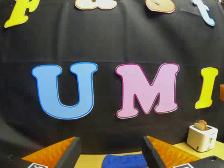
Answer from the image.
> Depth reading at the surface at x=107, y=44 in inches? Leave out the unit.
24.9
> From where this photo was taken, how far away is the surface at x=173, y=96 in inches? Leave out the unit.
27.1
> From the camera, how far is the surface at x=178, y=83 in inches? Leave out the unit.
27.0
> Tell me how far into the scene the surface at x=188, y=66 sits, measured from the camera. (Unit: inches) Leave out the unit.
26.7
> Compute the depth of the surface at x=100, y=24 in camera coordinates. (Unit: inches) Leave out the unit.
24.3
